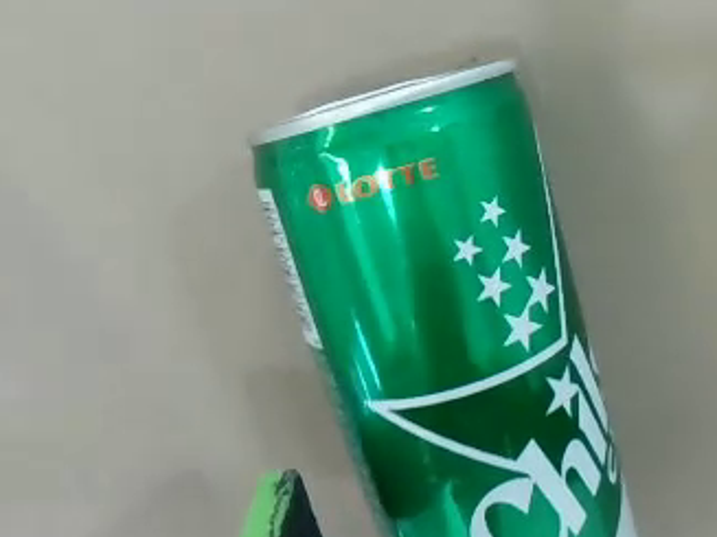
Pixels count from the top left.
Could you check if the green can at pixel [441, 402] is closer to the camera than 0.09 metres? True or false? False.
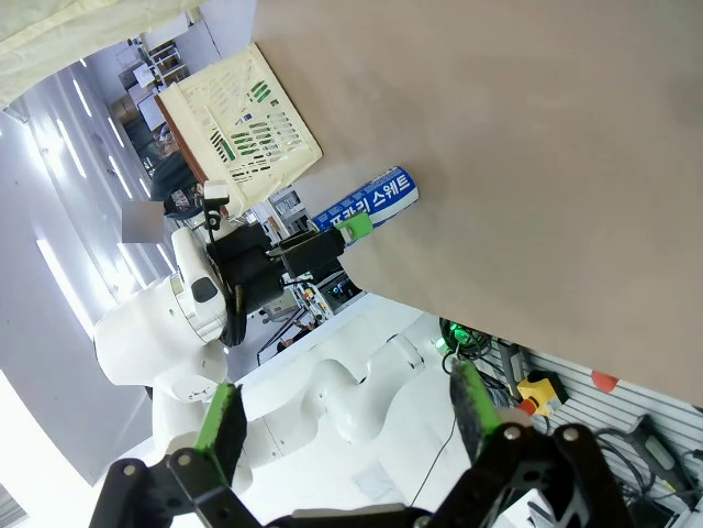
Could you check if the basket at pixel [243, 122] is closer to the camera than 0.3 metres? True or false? False.
